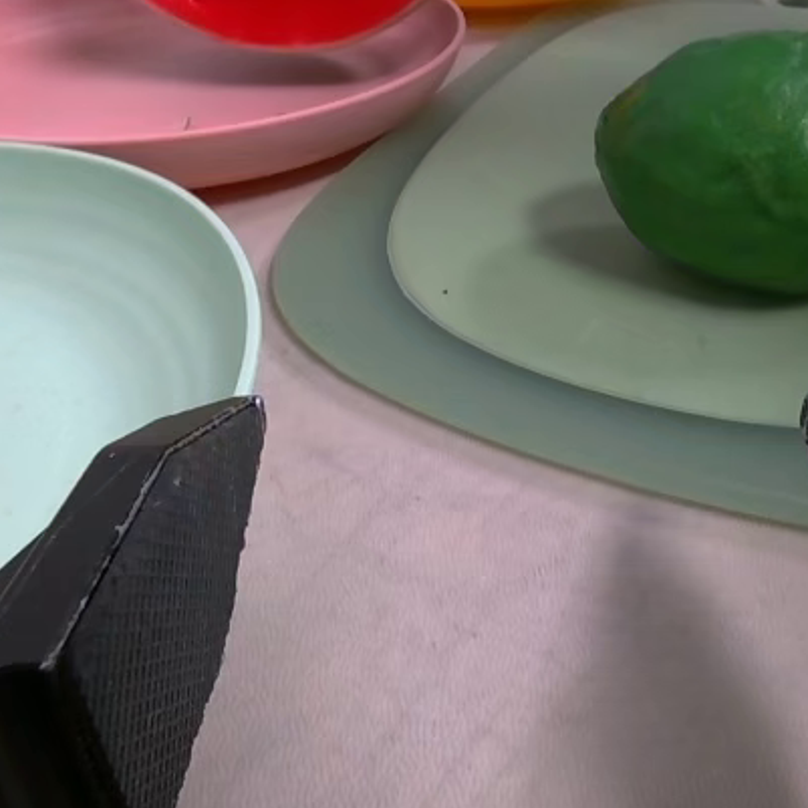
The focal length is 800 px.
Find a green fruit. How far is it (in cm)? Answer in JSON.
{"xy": [778, 160], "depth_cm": 14.7}
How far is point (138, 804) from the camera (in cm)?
6.6
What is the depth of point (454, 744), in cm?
10.5
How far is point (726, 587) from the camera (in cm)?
12.3
